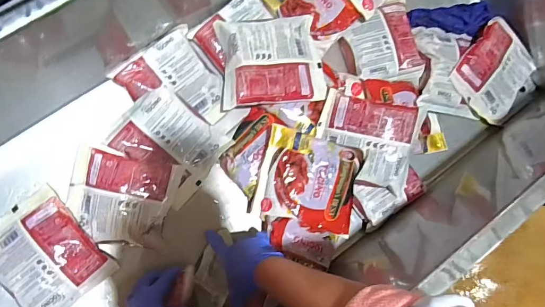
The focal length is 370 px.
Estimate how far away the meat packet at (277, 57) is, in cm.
60.8
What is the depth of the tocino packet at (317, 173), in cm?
59.7
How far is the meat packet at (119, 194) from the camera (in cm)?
57.4
